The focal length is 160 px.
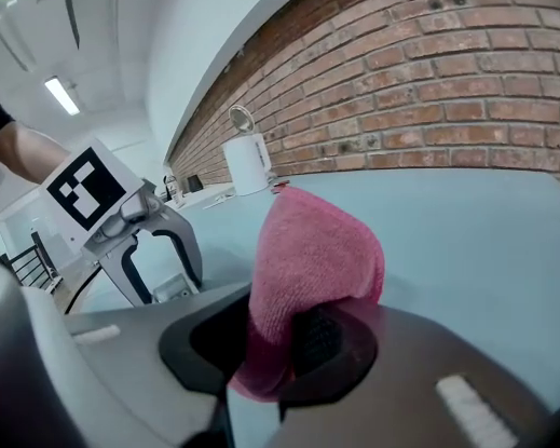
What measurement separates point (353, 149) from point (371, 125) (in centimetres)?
9.5

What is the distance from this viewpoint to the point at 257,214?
0.393 meters

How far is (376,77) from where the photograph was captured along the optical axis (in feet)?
1.003

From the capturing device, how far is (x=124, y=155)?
2239mm

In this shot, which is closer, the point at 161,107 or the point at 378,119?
the point at 378,119

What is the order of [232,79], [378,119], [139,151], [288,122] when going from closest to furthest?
[378,119], [288,122], [232,79], [139,151]

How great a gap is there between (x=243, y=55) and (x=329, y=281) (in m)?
0.960

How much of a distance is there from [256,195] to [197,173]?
4.980 feet

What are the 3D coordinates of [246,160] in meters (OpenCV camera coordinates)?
(-0.122, -0.231, 0.558)

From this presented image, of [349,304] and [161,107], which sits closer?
[349,304]

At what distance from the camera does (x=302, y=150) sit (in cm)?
60.9

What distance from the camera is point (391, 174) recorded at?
1.258ft

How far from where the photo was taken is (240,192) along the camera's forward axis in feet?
2.027

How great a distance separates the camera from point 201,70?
0.598 meters

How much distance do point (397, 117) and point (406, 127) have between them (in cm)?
3.7

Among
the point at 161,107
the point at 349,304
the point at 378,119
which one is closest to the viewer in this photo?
the point at 349,304

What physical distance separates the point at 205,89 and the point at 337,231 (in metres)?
1.187

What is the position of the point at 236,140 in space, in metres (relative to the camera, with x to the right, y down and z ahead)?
(-0.154, -0.295, 0.524)

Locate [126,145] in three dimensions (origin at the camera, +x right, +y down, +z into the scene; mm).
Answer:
(-2984, -1450, 2202)

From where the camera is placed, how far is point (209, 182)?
5.069 feet

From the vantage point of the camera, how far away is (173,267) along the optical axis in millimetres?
269

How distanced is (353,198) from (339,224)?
26.1 cm

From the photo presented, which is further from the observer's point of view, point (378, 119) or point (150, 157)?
point (150, 157)
